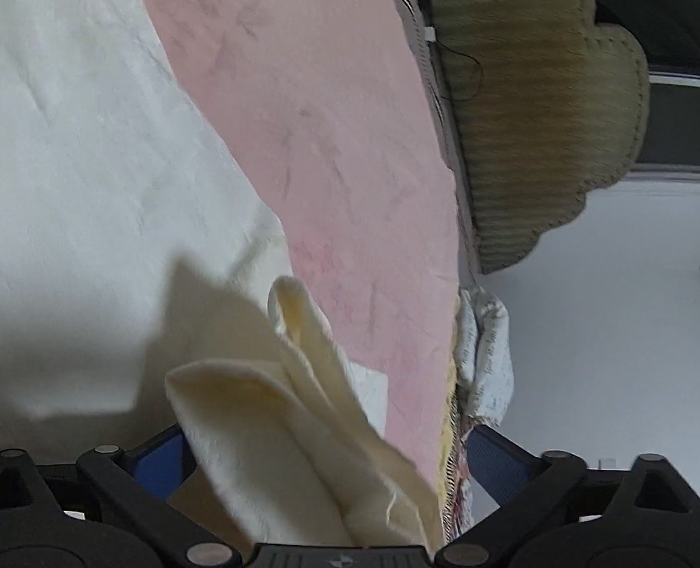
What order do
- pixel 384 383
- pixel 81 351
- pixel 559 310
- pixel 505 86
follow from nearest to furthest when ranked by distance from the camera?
pixel 81 351 < pixel 384 383 < pixel 505 86 < pixel 559 310

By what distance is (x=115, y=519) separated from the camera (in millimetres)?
66

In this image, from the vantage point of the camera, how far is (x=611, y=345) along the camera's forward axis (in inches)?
72.67

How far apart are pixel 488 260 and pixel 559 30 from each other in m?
1.249

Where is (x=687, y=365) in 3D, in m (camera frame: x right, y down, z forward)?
(1.659, 0.346, 1.633)

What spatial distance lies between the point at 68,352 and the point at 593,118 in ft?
5.546

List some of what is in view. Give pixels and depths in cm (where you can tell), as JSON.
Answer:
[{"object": "cream pants", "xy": [23, 167], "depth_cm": 8.8}, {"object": "dark window", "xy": [697, 50]}, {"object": "pink bed cover", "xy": [333, 167], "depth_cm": 30.5}]

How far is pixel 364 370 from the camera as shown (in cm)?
34.7

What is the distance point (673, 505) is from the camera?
63mm

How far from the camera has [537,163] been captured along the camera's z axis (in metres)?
1.568

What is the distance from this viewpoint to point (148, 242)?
0.447ft

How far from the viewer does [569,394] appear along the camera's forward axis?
1.806m

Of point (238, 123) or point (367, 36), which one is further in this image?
point (367, 36)

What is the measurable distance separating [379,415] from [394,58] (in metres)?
0.425

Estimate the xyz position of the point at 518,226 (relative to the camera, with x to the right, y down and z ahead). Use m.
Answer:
(0.770, -0.276, 1.891)

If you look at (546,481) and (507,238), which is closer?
(546,481)

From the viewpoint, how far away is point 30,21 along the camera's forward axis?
0.079m

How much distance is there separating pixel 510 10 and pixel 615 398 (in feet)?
5.487
